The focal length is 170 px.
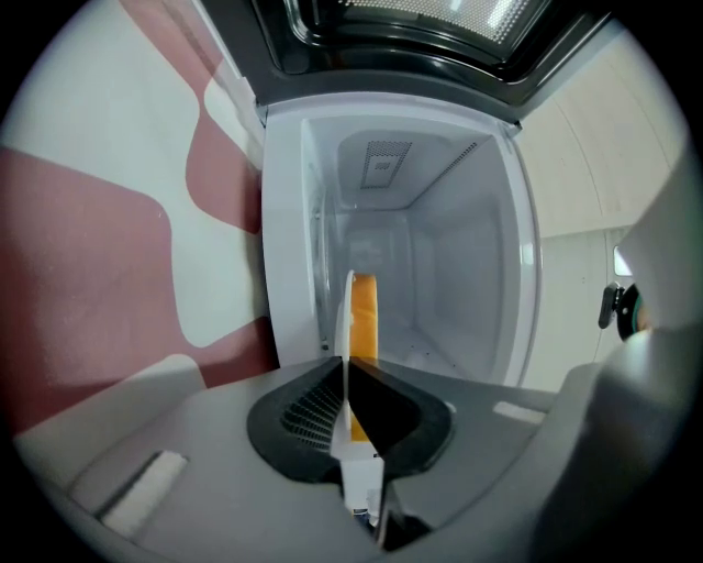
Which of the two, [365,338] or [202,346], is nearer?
[202,346]

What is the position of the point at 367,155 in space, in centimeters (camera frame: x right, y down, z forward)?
(2.5, -15.9, 19.1)

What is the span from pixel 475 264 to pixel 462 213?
0.212 feet

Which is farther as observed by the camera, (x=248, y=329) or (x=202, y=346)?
(x=248, y=329)

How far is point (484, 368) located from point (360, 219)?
1.104ft

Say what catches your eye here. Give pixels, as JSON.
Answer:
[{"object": "thin white plate", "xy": [348, 318]}]

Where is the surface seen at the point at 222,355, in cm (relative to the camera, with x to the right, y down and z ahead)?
(-7.6, 4.8, 7.9)

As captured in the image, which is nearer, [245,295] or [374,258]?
[245,295]

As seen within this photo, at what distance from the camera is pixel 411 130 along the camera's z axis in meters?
0.115

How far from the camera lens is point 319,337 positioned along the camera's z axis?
0.111 m

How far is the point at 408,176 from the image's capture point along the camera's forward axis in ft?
0.779

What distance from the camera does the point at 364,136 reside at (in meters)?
0.135

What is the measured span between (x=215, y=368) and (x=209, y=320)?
0.028 m

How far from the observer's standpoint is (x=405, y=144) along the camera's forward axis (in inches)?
6.23

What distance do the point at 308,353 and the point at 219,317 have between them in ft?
0.206

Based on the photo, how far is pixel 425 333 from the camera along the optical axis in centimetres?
30.2

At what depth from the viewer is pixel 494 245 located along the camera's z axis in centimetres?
12.8

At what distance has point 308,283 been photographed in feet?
0.349
